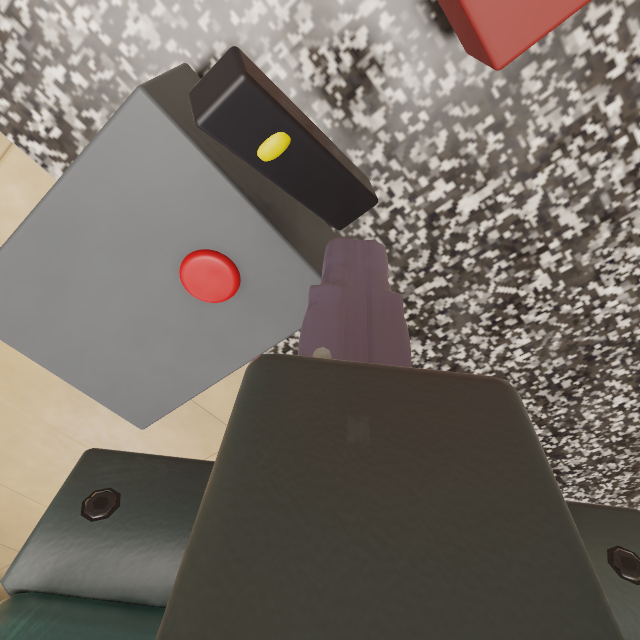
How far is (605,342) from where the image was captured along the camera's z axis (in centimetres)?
32.5

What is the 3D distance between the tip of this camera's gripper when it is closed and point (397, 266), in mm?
134

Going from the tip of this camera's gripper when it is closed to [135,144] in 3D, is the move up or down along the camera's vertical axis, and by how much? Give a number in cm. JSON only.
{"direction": "up", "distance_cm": 4.5}

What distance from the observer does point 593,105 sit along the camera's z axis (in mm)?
232

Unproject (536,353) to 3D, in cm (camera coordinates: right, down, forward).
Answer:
(16.3, 2.5, 33.5)

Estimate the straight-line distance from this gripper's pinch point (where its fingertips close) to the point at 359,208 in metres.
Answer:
0.028

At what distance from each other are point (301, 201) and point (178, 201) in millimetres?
53

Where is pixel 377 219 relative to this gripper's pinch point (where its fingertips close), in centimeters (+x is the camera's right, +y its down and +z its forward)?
(2.3, -4.0, 10.9)

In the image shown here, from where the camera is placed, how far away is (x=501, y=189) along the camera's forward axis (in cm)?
26.1

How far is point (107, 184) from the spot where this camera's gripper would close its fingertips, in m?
0.105

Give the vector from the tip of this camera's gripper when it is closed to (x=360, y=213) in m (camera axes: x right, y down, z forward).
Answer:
(0.004, -0.022, 0.019)

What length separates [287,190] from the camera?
163 mm

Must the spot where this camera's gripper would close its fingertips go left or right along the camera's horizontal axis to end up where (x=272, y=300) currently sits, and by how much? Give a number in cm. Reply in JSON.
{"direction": "left", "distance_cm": 3.6}

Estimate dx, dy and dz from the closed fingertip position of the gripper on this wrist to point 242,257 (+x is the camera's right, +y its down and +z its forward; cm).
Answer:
(-4.8, -0.5, 3.2)

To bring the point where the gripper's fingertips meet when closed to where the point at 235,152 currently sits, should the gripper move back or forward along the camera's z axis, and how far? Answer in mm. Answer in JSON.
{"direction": "back", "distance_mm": 24}

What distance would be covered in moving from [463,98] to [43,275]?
0.745ft

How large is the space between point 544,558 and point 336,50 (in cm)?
24.3

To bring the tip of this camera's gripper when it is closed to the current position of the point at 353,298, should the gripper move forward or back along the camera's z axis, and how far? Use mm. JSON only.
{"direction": "back", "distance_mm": 40}

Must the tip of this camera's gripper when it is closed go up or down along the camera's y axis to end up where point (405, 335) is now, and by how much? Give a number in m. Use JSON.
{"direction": "down", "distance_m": 0.027}

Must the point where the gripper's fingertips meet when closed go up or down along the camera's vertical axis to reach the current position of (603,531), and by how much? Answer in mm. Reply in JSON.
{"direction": "down", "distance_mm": 51}
